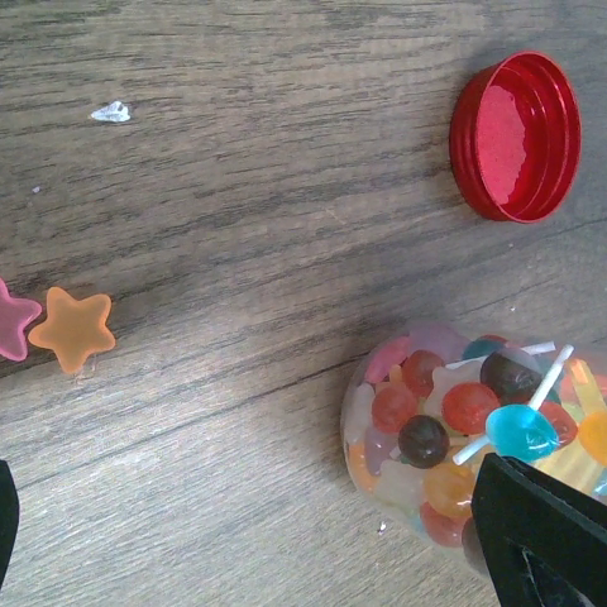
**If rows were numbered upward starting from the bottom edge, which of the red lid or the jar would be in a lower-numbered row?**
the jar

**Do you agree or disagree: the gripper isn't to the right of the red lid in the wrist camera image.**
agree

